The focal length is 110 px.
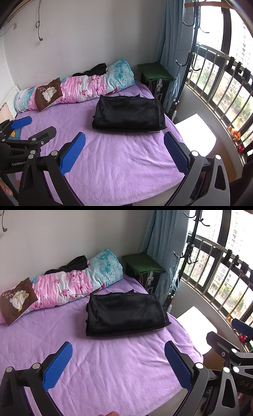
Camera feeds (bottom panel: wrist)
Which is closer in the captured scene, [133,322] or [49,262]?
[133,322]

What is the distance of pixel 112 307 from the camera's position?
767mm

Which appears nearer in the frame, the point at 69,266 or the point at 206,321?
the point at 206,321

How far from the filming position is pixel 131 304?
76.7cm

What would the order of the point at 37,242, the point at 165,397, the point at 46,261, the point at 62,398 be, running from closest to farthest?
the point at 62,398
the point at 165,397
the point at 37,242
the point at 46,261

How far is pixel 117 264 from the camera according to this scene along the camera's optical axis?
38.79 inches

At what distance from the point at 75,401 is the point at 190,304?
4.506ft

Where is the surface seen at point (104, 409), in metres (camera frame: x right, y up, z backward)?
(-0.100, -0.506, -0.420)

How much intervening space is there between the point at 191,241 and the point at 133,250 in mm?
868

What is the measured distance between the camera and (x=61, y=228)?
73.1cm

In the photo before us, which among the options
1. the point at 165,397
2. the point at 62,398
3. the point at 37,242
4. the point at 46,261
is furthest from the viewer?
the point at 46,261

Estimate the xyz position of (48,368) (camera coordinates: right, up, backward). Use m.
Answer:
(-0.060, -0.044, -0.065)

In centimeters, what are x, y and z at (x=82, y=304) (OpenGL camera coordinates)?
(-37.7, 7.5, -91.2)

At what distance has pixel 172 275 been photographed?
94.7 cm

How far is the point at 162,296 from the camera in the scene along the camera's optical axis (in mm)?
1310

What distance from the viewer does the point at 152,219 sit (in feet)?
3.163

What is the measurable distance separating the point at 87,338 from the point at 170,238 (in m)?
1.177

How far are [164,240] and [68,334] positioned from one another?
1.264 m

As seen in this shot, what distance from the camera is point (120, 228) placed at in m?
1.025

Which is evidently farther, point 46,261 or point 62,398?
point 46,261

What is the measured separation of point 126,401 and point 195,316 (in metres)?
0.868

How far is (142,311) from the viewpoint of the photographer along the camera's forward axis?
732 mm

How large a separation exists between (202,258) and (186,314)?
0.628 m
